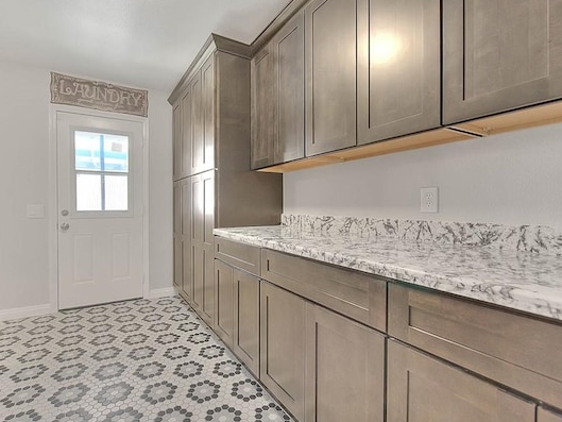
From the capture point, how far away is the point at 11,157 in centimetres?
264

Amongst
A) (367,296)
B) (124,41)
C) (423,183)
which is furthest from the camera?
(124,41)

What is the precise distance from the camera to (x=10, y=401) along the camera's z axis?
150 cm

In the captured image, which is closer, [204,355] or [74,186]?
[204,355]

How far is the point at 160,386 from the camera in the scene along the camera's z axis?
1.69 m

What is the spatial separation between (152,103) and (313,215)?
2490 millimetres

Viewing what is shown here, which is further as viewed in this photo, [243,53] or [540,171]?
[243,53]

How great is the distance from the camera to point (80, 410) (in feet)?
4.77

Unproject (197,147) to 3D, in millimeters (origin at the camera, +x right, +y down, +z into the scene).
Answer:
(-788, -590, 2661)

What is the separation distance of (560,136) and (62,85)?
3.82 meters

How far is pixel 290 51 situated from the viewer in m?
1.92

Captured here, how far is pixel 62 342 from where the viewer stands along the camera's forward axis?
7.22 ft

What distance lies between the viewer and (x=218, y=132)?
2.25 m

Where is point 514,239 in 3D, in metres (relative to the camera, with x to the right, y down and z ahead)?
(0.92, 0.11, 1.24)

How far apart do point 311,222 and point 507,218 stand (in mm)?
1151

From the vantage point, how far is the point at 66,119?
2.89m

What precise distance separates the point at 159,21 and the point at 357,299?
2.31 metres

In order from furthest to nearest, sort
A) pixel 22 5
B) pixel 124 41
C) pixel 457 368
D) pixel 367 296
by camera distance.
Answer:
pixel 124 41
pixel 22 5
pixel 367 296
pixel 457 368

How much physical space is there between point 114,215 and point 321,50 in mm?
2733

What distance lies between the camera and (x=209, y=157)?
2.37 m

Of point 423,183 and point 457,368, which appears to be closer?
point 457,368

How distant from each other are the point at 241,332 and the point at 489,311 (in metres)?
1.44

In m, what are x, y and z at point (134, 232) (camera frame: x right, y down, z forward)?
(-1.71, 0.25, 3.27)
